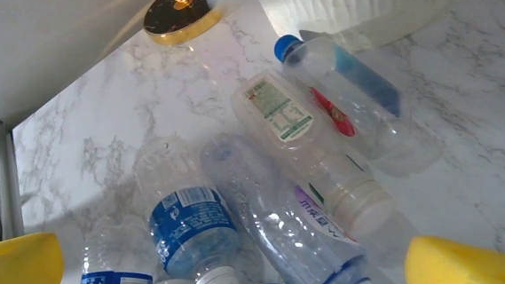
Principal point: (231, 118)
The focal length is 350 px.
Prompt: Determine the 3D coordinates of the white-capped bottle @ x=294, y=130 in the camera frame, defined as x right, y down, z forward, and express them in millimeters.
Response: 49, 10, 272

